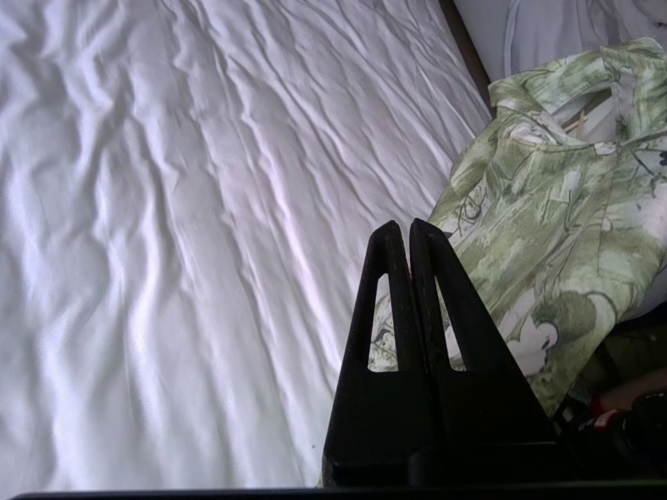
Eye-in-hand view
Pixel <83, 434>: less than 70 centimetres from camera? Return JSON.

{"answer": true}

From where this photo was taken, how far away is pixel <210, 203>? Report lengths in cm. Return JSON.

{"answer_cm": 48.9}

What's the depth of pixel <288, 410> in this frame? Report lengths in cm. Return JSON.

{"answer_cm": 44.3}

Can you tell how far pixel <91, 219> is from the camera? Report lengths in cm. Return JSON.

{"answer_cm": 41.8}

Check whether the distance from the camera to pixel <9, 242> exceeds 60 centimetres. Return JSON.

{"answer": false}

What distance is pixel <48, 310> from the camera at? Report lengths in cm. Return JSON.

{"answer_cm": 37.5}

